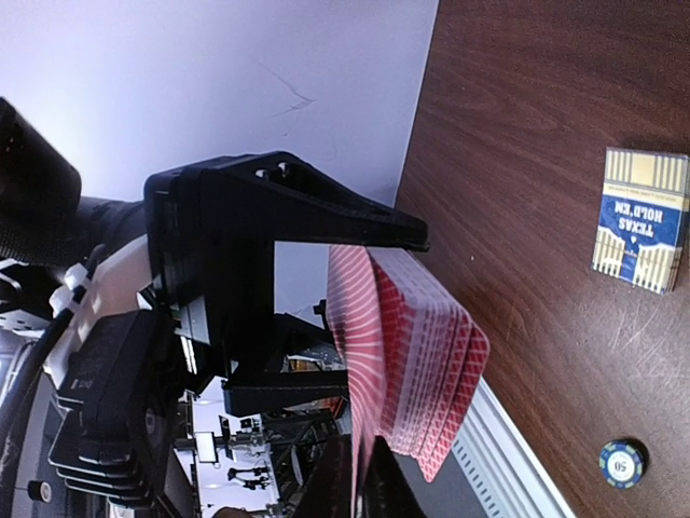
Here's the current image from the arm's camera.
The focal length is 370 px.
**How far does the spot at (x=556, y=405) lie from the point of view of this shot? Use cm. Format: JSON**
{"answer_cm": 28.1}

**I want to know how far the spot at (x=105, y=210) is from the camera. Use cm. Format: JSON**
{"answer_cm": 15.2}

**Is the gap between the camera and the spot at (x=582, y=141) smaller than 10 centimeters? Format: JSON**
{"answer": false}

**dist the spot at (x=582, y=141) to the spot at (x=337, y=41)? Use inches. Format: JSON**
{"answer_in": 14.1}

